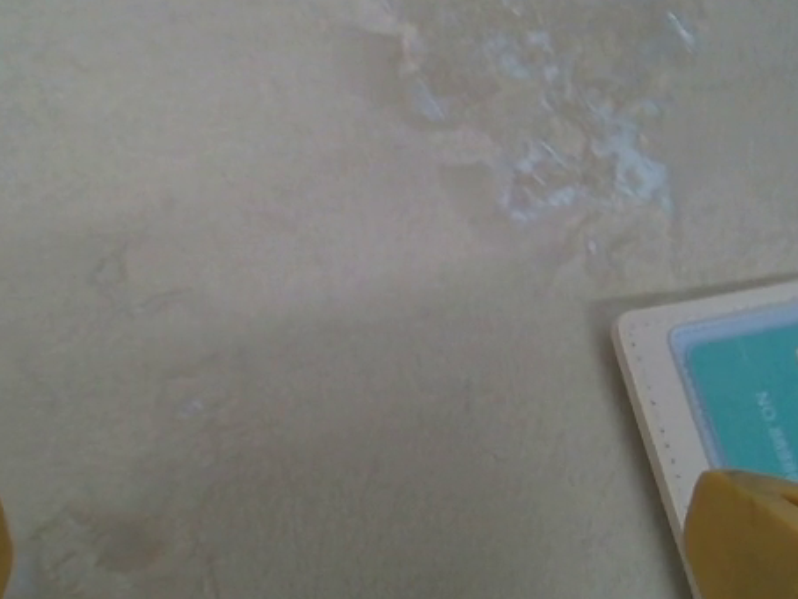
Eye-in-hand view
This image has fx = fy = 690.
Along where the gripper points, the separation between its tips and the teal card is 4.9 centimetres.
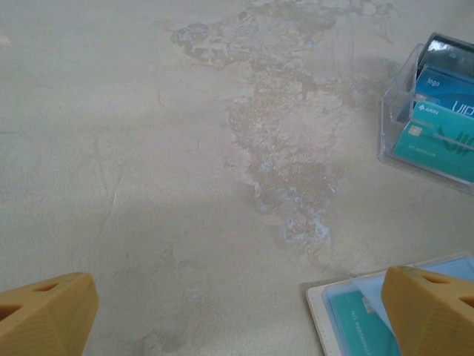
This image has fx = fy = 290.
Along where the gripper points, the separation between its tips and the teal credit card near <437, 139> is 19.6 centimetres.
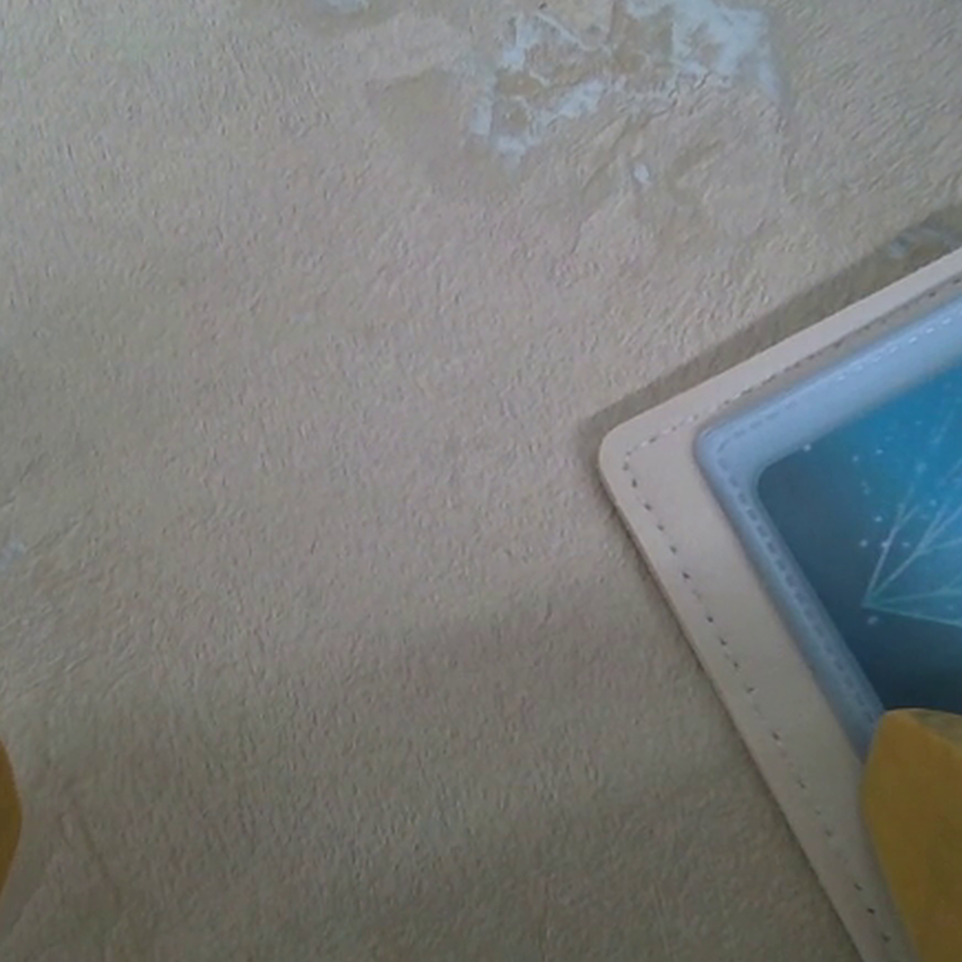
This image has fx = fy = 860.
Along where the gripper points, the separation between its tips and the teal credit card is 1.2 centimetres.
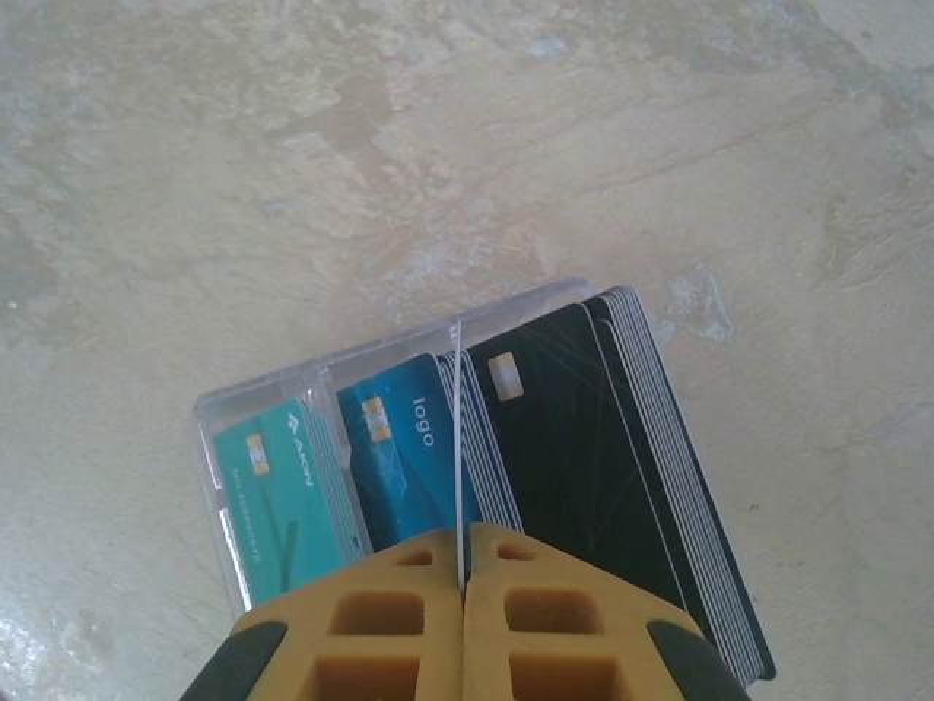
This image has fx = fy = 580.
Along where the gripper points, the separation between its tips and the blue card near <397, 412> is 4.9 centimetres.
